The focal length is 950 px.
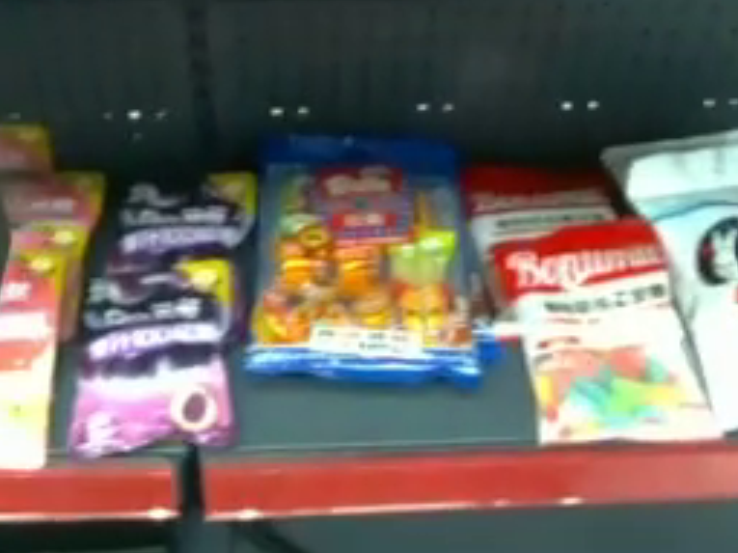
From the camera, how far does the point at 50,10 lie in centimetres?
69.1

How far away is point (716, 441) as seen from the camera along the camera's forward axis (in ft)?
2.16

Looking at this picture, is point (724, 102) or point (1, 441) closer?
point (1, 441)

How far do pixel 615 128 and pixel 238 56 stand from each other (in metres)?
0.33

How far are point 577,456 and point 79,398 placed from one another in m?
0.34

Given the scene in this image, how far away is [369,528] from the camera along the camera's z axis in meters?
1.01

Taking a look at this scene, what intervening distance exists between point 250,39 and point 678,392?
15.95 inches

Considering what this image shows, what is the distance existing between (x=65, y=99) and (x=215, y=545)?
0.50 m

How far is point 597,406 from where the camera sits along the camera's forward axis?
2.148ft

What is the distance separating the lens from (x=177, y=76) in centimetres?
74.1

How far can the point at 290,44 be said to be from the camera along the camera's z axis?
73.0 centimetres

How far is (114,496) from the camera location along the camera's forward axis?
61.7 cm

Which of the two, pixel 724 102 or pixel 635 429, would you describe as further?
pixel 724 102

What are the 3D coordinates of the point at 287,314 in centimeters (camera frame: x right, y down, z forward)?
(-5.9, 2.7, 66.3)

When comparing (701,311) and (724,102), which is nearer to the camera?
(701,311)

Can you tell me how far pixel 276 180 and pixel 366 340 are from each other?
0.17 metres

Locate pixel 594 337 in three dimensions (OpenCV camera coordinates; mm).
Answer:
(156, 42, 672)

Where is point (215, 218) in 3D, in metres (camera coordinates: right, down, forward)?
(-0.123, -0.046, 0.742)

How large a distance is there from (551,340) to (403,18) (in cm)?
26.6

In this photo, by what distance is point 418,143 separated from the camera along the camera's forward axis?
2.589ft

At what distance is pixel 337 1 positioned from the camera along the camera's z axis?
27.83 inches
